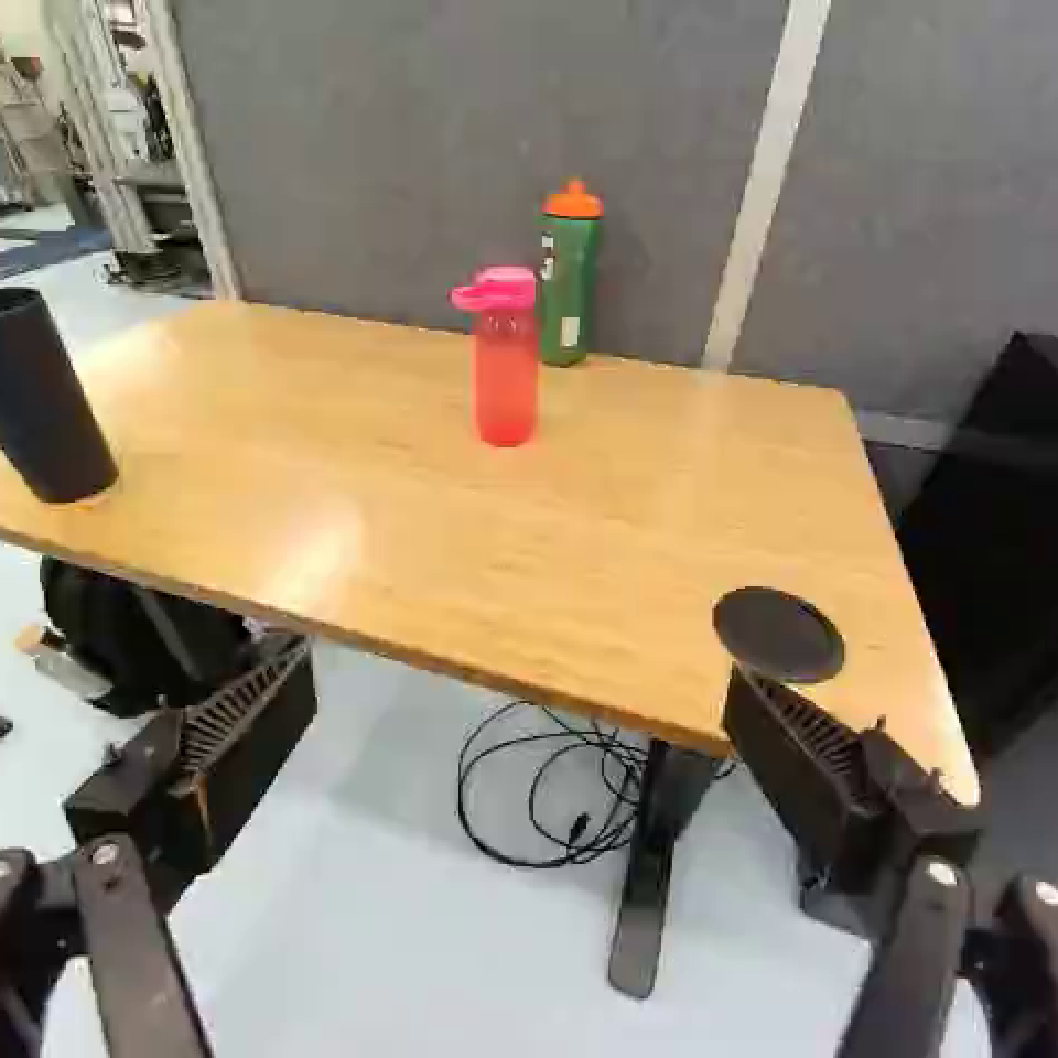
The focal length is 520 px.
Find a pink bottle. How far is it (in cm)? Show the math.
Position in the image: (501, 296)
Edges: (491, 267), (504, 445)
Size in the image = √((504 − 491)² + (445 − 267)²) = 178 px
Real size ≈ 17.5 cm
Depth = focal length × real size / size in the image = 520 × 17.5 / 178 = 51.1 cm
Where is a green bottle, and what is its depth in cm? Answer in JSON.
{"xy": [574, 210], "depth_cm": 64.6}
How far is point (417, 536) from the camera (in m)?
0.47
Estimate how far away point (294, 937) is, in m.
0.79
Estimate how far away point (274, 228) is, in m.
0.87
